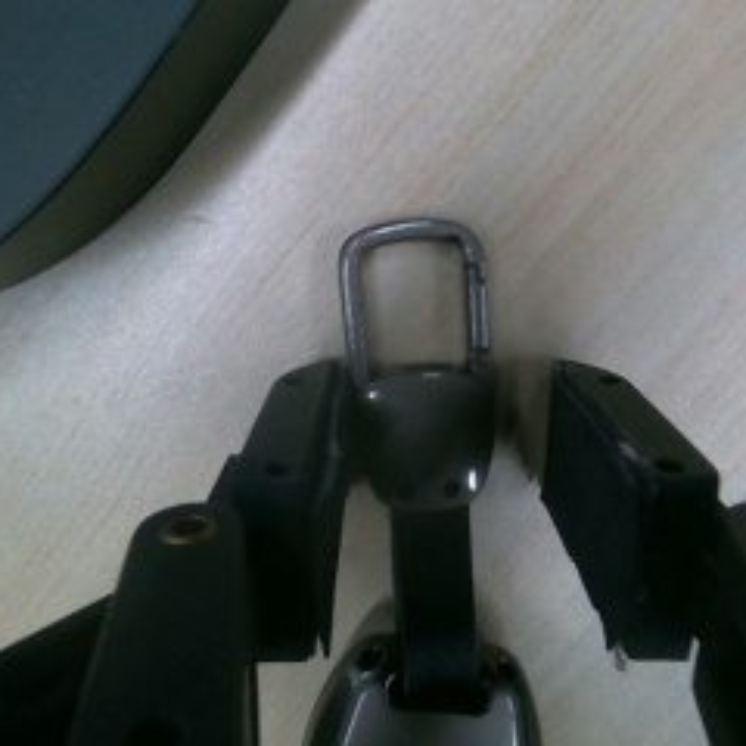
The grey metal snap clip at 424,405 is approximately 2.1 cm in width.
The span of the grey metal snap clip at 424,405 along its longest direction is 4.1 cm.
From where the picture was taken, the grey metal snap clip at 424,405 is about 8.7 cm away.
